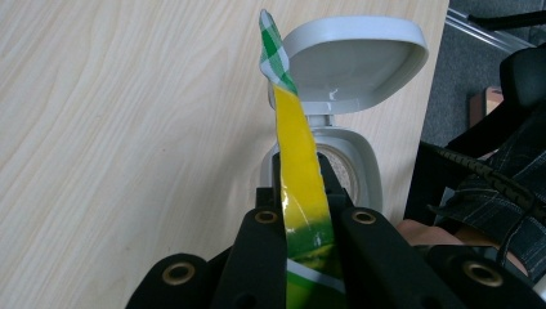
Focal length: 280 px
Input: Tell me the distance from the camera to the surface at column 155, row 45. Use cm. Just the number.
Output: 28.8
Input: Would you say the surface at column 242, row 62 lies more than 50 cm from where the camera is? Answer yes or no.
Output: No
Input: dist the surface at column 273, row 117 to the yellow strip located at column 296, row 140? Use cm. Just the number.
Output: 20.7
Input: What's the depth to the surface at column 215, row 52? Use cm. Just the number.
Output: 29.6
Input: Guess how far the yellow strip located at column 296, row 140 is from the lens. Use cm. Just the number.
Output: 8.5
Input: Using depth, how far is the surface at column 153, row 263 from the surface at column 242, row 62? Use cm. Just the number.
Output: 21.5
